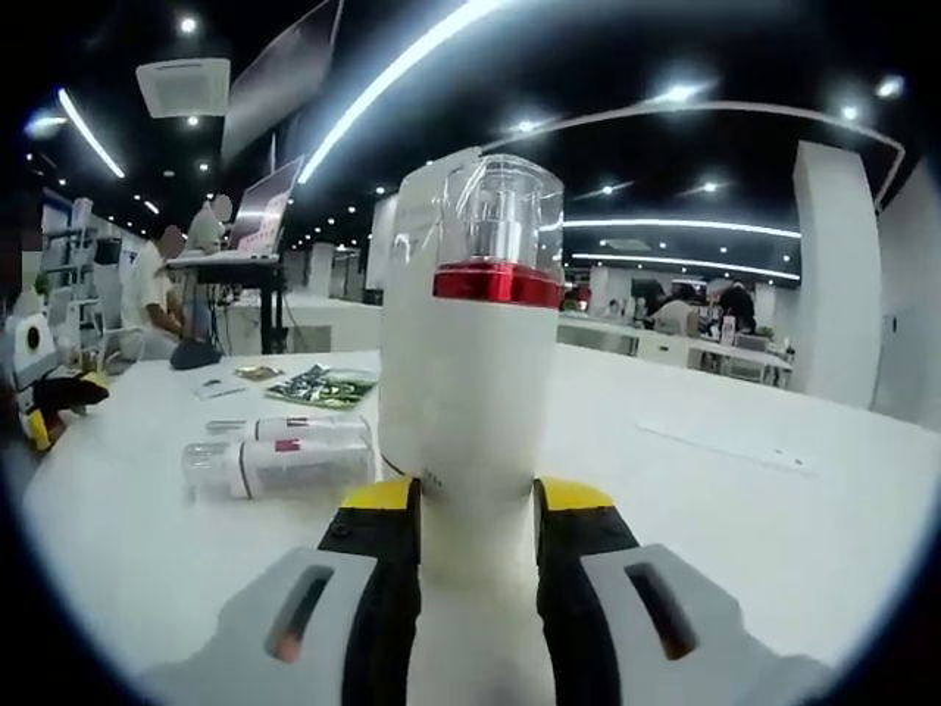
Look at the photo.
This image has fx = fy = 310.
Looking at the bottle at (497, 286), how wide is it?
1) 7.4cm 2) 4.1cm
2
